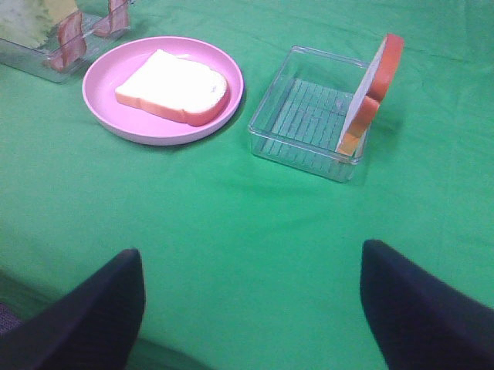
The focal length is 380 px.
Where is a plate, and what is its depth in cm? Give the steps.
Position in the image: (134, 125)
Edges: (82, 90), (242, 90)
Size in pixels = 242 − 82 = 160 px
True size ≈ 20.2 cm
Distance from the camera = focal length × true size ÷ size in pixels = 380 × 20.2 ÷ 160 = 48.0 cm
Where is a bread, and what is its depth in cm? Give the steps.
Position in the image: (177, 89)
Edges: (133, 73), (225, 105)
Size in pixels = √((225 − 133)² + (105 − 73)²) = 97 px
True size ≈ 13.1 cm
Distance from the camera = focal length × true size ÷ size in pixels = 380 × 13.1 ÷ 97 = 51.3 cm
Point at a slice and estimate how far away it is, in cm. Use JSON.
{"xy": [371, 92], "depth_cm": 39.8}
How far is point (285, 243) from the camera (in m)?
0.39
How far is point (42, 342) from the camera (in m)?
0.07
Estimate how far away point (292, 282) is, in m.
0.37
